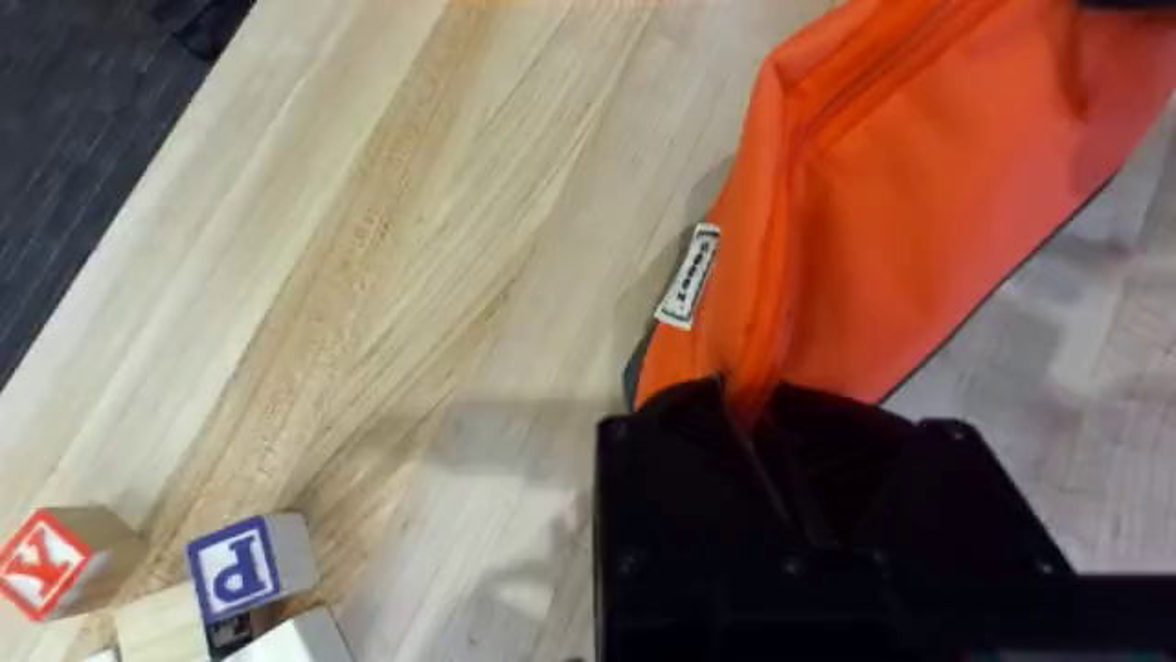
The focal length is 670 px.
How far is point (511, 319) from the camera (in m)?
0.28
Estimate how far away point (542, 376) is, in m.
0.28
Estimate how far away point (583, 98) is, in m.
0.30
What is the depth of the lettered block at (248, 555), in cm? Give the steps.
Actual size: about 3.0 cm
Edge pixels: (238, 522), (265, 604)
Apparent size = sqrt((265 - 238)^2 + (604 - 522)^2) = 86 px
Depth = focal length * actual size / apparent size = 670 * 3.0 / 86 = 23.4 cm
